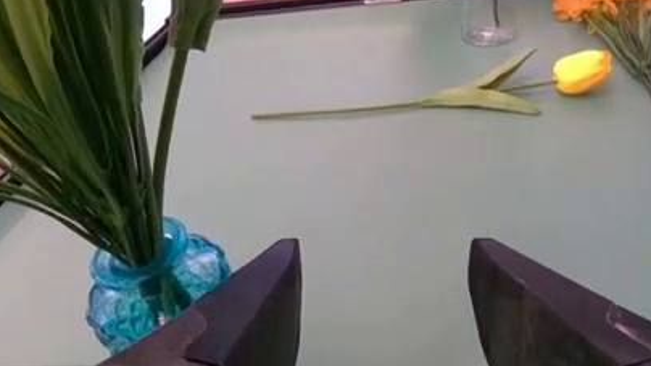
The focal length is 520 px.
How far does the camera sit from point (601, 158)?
1.250 ft

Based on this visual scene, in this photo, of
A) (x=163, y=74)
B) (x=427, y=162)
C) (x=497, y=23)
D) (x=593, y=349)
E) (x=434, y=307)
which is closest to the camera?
(x=593, y=349)

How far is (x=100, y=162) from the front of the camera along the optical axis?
0.15m

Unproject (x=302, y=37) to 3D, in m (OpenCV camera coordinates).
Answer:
(-0.029, -0.180, 0.645)

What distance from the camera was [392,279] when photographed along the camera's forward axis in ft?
1.07

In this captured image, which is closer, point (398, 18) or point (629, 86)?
point (629, 86)

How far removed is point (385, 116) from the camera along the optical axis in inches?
18.87

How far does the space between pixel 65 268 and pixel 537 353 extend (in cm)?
38.3

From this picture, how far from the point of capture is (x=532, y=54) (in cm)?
49.5

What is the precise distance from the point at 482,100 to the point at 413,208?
14.4 cm

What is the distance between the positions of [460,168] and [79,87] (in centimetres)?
31.5

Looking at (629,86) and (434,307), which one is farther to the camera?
(629,86)

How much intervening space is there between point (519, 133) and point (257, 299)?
15.38 inches

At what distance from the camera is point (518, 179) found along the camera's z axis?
38.1cm

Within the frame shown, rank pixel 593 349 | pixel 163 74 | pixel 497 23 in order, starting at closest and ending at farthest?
1. pixel 593 349
2. pixel 497 23
3. pixel 163 74

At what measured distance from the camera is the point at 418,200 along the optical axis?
381 mm

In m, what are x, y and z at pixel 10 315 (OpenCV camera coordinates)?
(-0.213, 0.089, 0.357)

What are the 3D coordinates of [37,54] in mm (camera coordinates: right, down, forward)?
(-66, -30, 120)

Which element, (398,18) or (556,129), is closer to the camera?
(556,129)

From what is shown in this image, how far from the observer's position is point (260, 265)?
0.09 meters

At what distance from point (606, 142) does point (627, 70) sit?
11.5 cm

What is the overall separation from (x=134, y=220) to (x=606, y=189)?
314 millimetres

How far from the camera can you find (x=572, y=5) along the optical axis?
0.55 m
